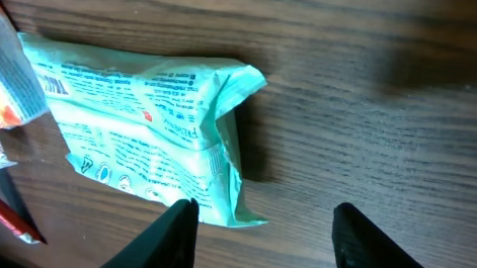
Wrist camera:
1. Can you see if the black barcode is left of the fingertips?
Yes.
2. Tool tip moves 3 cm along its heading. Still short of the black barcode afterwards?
Yes.
